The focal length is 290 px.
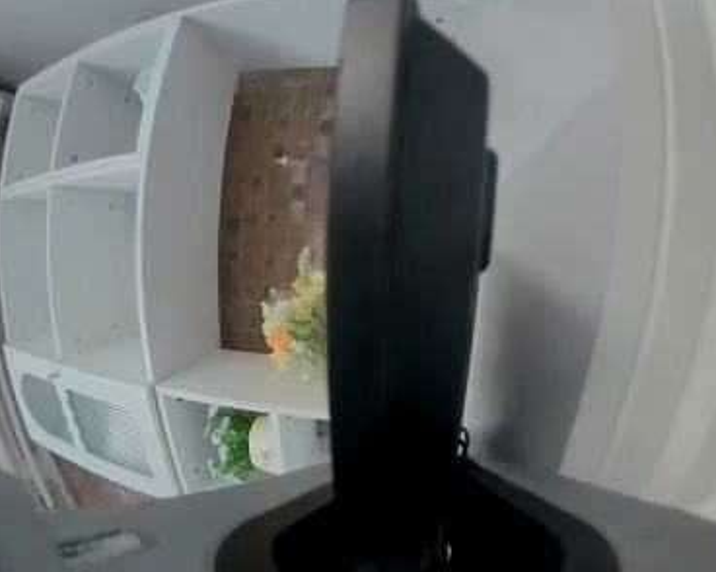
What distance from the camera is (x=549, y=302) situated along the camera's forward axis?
0.357 feet

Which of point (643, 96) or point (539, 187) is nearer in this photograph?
point (643, 96)

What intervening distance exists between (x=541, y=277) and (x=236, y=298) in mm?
814

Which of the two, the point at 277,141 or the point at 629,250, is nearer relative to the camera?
the point at 629,250

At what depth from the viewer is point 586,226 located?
3.40 inches

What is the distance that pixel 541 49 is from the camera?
0.115 meters

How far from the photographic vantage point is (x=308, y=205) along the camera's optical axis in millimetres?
758

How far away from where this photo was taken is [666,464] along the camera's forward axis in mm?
63

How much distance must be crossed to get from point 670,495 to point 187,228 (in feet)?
2.505

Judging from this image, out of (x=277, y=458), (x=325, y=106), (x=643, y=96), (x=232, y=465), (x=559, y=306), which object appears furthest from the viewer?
(x=325, y=106)

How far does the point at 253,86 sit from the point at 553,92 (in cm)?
87.7

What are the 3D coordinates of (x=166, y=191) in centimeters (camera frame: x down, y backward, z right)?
(-18.0, -52.6, -36.9)

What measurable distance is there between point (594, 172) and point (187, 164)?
69.1cm

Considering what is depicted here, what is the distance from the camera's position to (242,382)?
554 mm

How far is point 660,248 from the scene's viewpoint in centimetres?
5.8

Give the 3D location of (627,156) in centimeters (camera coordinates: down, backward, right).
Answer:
(-4.5, -6.6, 8.4)

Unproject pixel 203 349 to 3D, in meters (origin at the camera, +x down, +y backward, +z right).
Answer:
(0.144, -0.680, -0.374)

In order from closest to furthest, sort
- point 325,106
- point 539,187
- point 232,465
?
point 539,187, point 232,465, point 325,106

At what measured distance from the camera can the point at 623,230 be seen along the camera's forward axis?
0.225 feet

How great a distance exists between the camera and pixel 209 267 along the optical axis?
2.279ft

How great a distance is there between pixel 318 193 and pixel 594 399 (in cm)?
75.3

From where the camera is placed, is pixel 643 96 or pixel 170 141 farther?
pixel 170 141

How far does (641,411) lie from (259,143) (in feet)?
2.922
